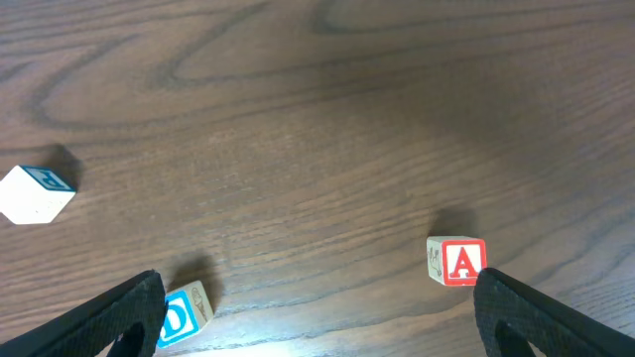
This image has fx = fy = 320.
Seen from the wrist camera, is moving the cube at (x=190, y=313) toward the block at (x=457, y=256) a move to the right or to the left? right
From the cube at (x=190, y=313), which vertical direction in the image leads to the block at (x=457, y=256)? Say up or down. up
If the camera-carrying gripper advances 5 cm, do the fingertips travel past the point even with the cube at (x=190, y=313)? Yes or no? no
